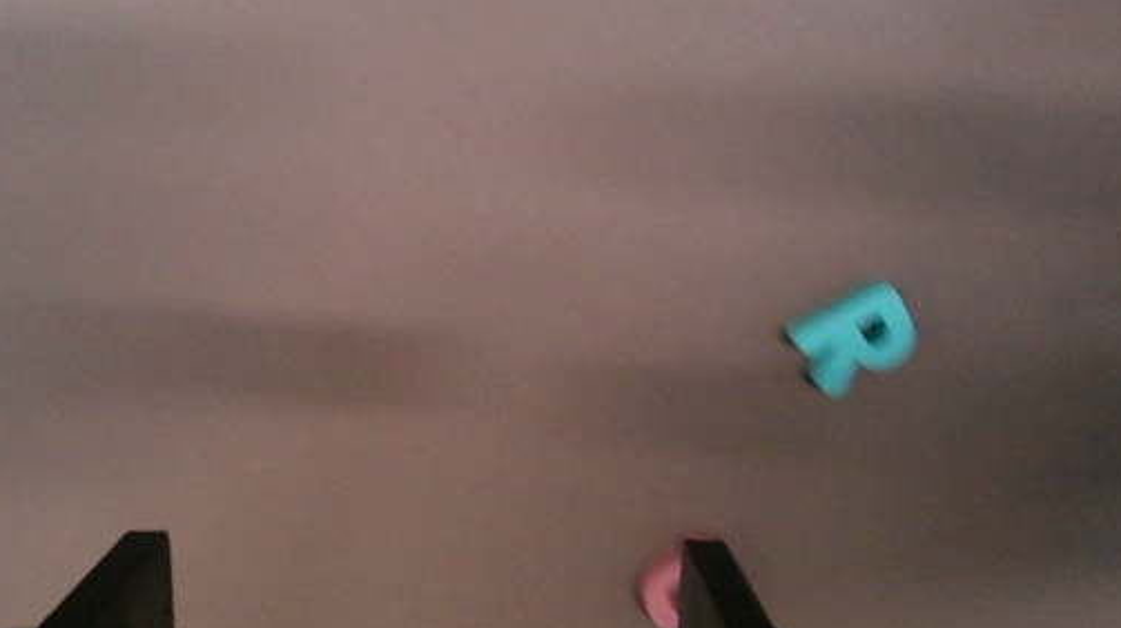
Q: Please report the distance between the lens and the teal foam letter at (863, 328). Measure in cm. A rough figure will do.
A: 28 cm
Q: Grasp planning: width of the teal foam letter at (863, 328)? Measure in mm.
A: 34 mm
